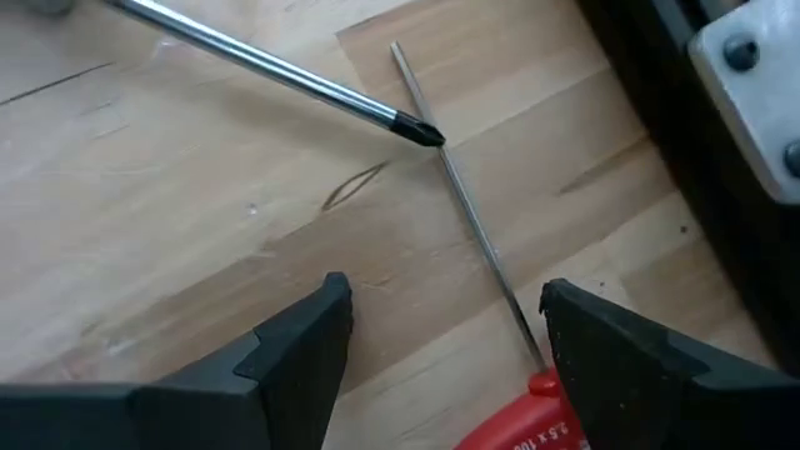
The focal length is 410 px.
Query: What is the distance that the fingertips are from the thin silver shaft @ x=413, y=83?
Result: About 5.7 cm straight-line.
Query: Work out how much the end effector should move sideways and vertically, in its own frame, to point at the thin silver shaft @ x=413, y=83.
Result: The gripper should go 0.9 cm left and 5.4 cm up.
